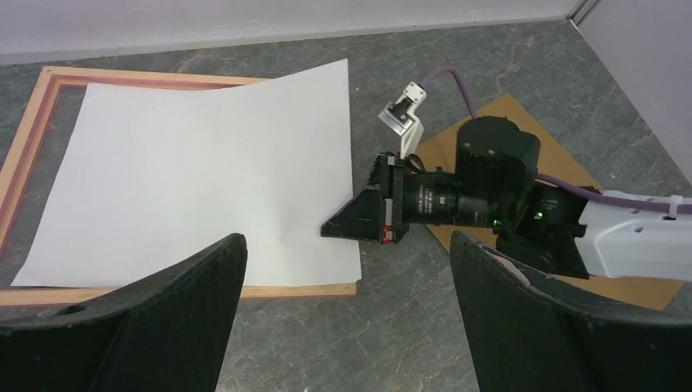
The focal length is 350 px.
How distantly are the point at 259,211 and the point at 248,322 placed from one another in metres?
0.144

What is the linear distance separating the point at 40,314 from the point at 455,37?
0.771 m

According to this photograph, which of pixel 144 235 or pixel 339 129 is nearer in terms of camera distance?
pixel 144 235

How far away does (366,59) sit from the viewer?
0.630 m

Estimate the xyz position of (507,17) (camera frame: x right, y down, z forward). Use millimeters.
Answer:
(327, -377, 735)

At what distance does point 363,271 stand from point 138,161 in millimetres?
345

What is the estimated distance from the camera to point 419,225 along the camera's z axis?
1.667 feet

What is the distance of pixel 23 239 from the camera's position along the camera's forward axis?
16.58 inches

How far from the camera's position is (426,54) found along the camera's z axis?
0.659m

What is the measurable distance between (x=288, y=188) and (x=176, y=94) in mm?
233

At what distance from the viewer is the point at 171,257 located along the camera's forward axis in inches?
17.27

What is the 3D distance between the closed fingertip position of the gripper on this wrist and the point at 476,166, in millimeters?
202

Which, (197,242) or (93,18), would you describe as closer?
(197,242)

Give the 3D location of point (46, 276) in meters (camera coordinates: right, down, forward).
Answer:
(-0.357, 0.093, 0.408)

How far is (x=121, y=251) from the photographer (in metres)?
0.433

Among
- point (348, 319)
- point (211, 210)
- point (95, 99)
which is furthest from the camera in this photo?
point (95, 99)

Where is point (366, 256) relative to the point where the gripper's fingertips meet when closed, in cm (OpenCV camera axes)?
(2.2, 6.2, 32.8)

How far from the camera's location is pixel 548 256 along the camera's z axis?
12.30 inches

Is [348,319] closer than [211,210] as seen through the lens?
Yes

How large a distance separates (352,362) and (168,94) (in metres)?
0.468

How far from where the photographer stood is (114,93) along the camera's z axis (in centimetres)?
52.3

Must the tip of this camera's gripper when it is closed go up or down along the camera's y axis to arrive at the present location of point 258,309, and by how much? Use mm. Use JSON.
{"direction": "down", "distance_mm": 118}

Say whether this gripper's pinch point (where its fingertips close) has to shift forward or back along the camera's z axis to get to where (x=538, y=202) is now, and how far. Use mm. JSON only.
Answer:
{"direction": "forward", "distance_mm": 180}

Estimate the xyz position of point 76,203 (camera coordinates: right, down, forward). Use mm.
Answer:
(-353, 8, 448)

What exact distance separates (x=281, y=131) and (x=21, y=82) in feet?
1.257

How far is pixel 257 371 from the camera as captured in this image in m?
0.401

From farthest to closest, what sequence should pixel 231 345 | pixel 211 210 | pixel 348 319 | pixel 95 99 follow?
pixel 95 99 > pixel 211 210 > pixel 348 319 > pixel 231 345
